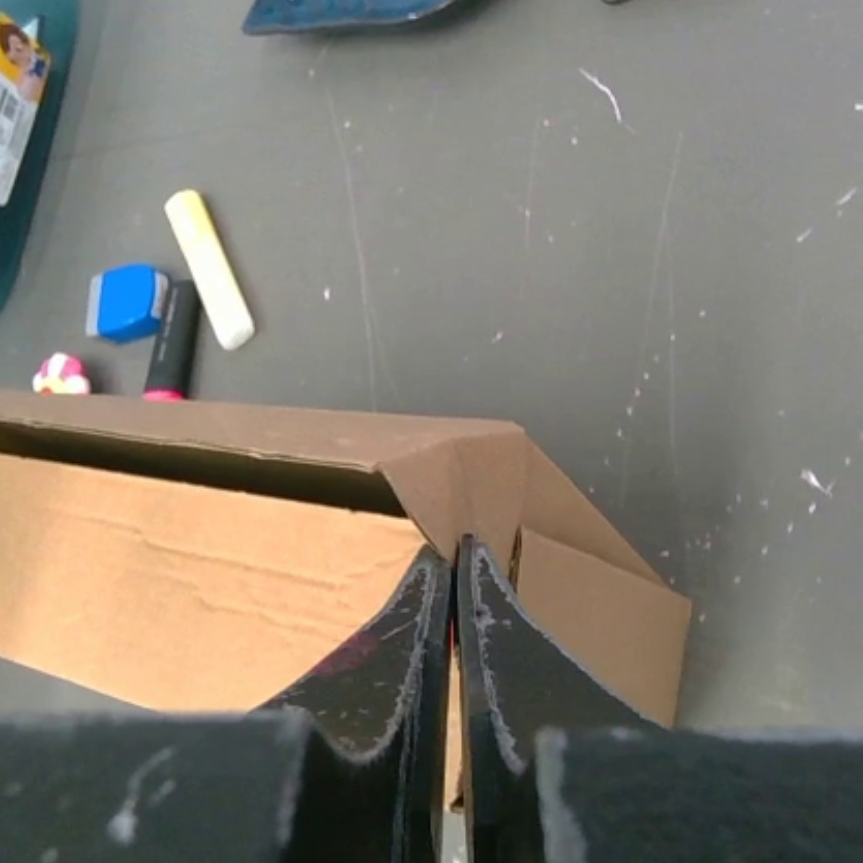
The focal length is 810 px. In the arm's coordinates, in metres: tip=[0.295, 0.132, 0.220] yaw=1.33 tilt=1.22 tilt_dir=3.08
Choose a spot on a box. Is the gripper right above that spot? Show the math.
Box: at (172, 557)
Spot straight below the gripper: (638, 620)
Error right in the image ≈ -0.099 m
Error up in the image ≈ 0.012 m
Image right, in the arm's axes = (cos(yaw), sin(yaw)) = (cos(1.33), sin(1.33)) = (0.238, 0.971)
Image up, in the arm's axes = (-sin(yaw), cos(yaw)) = (-0.971, 0.238)
Move = error right × image right + error up × image up = -0.099 × (0.238, 0.971) + 0.012 × (-0.971, 0.238) = (-0.035, -0.093) m
Target = tip + move = (0.295, 0.132) + (-0.035, -0.093) = (0.260, 0.039) m
Distance to move = √((-0.035)² + (-0.093)²) = 0.099 m
Lined up (within 0.02 m)? 0.099 ≥ 0.02, so no
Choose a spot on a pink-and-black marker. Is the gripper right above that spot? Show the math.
Pink-and-black marker: at (176, 338)
Spot straight below the gripper: (638, 620)
Error right in the image ≈ -0.284 m
Error up in the image ≈ 0.181 m
Image right, in the arm's axes = (cos(yaw), sin(yaw)) = (cos(1.33), sin(1.33)) = (0.238, 0.971)
Image up, in the arm's axes = (-sin(yaw), cos(yaw)) = (-0.971, 0.238)
Move = error right × image right + error up × image up = -0.284 × (0.238, 0.971) + 0.181 × (-0.971, 0.238) = (-0.243, -0.233) m
Target = tip + move = (0.295, 0.132) + (-0.243, -0.233) = (0.052, -0.101) m
Distance to move = √((-0.243)² + (-0.233)²) = 0.337 m
Lined up (within 0.02 m)? 0.337 ≥ 0.02, so no
